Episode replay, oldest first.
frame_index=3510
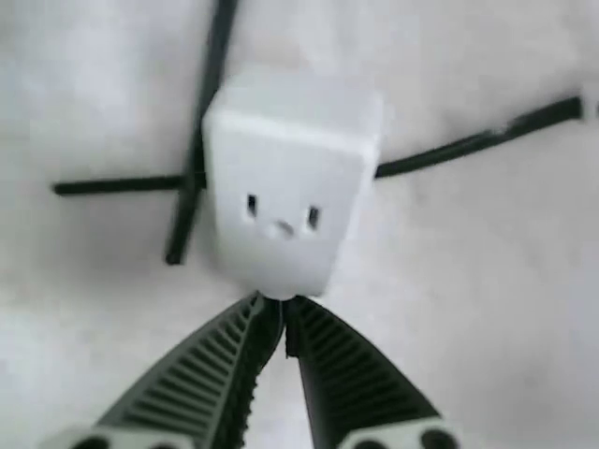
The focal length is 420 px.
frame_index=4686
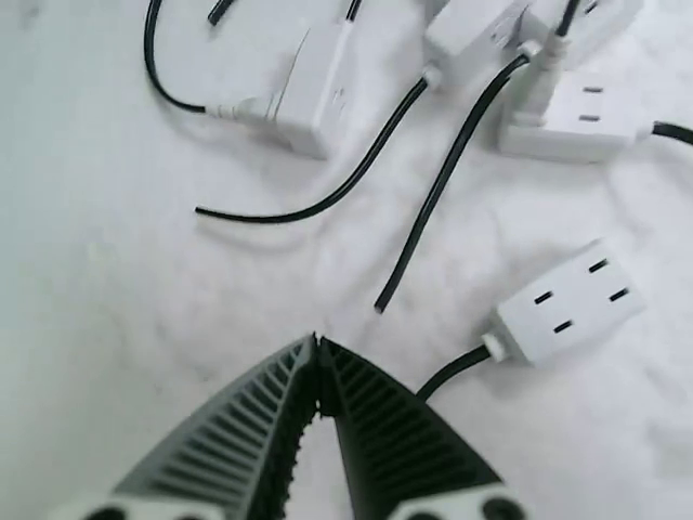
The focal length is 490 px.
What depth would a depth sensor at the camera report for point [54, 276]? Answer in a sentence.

The estimated depth of point [54, 276] from the camera is 0.234 m.

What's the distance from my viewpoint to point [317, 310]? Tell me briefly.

Point [317, 310] lies at roughly 0.208 m from the camera.

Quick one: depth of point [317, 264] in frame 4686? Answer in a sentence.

The z-distance from the camera to point [317, 264] in frame 4686 is 0.212 m.

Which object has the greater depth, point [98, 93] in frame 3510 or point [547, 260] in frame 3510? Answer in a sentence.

Of point [98, 93] in frame 3510 and point [547, 260] in frame 3510, the camera is farther from point [547, 260] in frame 3510.

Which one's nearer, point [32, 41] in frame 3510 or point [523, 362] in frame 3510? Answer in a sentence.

Of point [32, 41] in frame 3510 and point [523, 362] in frame 3510, the shallower in depth is point [32, 41] in frame 3510.

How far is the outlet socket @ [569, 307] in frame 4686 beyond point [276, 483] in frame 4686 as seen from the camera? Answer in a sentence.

From the viewpoint, the outlet socket @ [569, 307] in frame 4686 is farther than point [276, 483] in frame 4686 by approximately 0.085 m.

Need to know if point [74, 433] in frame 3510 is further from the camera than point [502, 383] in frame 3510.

no

